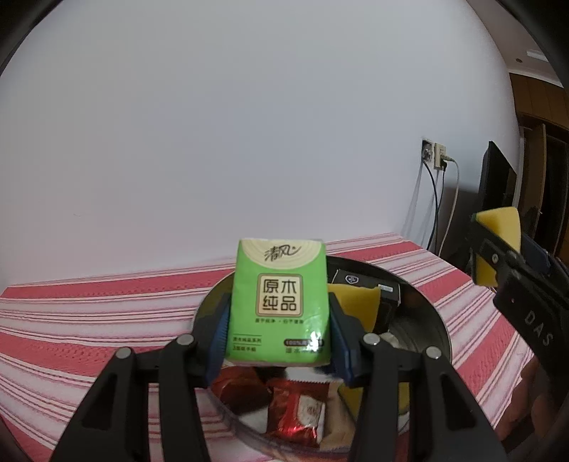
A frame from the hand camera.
Quick check: the green pack at x=279, y=297 wider than 4 cm? Reply YES or NO. Answer: YES
